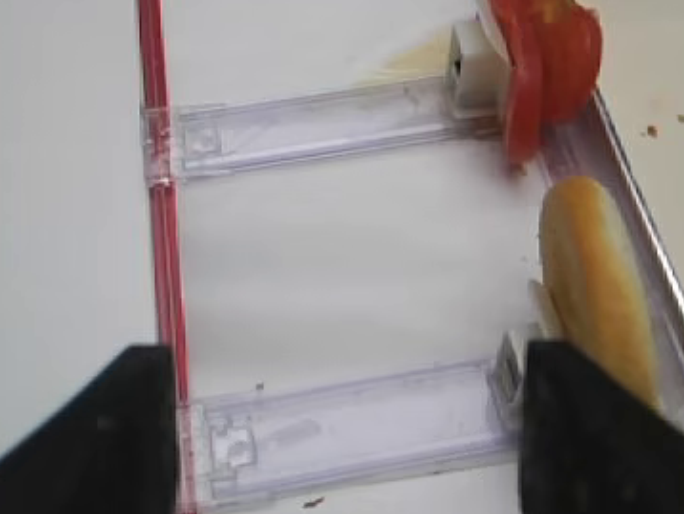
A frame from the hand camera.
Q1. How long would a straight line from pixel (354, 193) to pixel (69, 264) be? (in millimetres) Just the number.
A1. 118

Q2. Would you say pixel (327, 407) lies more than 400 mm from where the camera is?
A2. no

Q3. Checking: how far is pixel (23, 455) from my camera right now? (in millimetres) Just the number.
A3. 90

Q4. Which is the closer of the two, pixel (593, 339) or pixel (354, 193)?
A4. pixel (593, 339)

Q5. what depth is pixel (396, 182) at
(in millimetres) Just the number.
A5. 391

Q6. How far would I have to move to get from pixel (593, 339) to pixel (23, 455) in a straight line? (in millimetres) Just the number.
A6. 197

